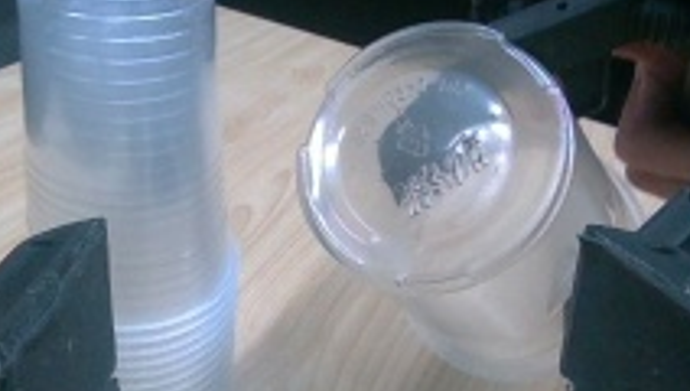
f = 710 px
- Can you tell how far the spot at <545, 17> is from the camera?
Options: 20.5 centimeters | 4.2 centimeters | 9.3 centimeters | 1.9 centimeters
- 20.5 centimeters
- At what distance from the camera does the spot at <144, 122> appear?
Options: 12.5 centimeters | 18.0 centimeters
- 18.0 centimeters
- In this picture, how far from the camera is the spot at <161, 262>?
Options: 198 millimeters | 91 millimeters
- 198 millimeters
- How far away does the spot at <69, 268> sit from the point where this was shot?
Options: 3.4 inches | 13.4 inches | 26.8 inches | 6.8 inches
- 3.4 inches
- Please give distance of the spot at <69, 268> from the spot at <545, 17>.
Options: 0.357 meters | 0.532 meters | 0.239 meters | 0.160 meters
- 0.160 meters
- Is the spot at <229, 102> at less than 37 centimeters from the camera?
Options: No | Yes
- No
